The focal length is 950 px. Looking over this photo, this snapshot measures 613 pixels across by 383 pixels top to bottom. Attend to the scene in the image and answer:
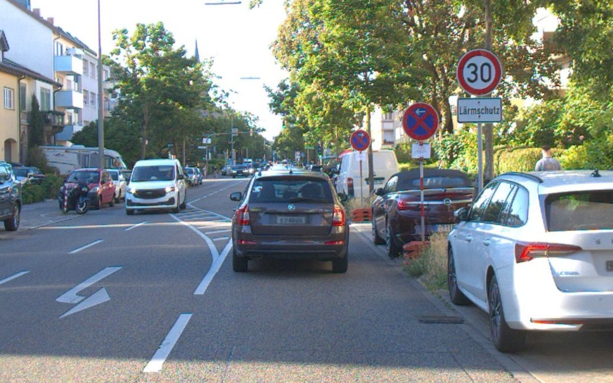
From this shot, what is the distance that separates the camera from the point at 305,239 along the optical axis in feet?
43.0

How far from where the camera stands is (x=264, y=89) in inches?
3126

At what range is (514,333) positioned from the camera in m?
8.06

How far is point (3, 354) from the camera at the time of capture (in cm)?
790

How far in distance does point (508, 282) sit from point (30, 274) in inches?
354

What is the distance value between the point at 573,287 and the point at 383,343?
188 centimetres

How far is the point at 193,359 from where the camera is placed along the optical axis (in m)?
7.74

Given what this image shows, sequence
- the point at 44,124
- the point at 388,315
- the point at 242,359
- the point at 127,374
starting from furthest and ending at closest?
the point at 44,124
the point at 388,315
the point at 242,359
the point at 127,374

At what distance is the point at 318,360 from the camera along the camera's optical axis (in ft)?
25.4

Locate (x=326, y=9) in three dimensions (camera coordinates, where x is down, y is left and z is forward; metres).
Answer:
(-5.25, -0.60, 28.68)

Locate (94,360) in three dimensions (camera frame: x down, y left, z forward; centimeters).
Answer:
(129, 169, 765)

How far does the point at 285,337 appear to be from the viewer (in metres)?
8.81

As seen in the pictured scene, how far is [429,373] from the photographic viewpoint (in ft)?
23.7

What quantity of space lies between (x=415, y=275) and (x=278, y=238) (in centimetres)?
213

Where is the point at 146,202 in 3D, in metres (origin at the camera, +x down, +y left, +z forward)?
(0.34, 5.45, 32.45)

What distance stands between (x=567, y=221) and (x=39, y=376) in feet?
13.7

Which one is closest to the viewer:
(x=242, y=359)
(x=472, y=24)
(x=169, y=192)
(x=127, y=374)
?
(x=127, y=374)

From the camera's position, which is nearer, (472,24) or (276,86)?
(472,24)

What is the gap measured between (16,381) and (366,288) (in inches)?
245

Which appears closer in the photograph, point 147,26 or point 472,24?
point 472,24

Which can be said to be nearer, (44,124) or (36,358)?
(36,358)

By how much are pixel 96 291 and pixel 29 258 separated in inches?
243

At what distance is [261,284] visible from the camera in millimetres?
12714
